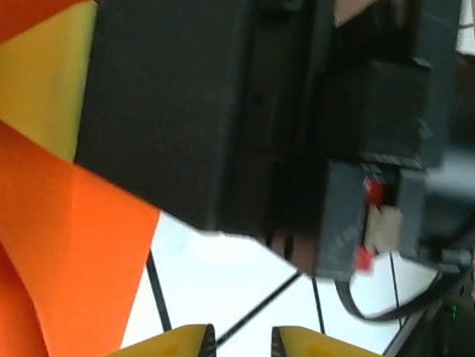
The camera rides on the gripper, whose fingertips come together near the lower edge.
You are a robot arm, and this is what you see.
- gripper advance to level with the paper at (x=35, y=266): 4 centimeters
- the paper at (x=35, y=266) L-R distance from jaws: left 6 centimeters
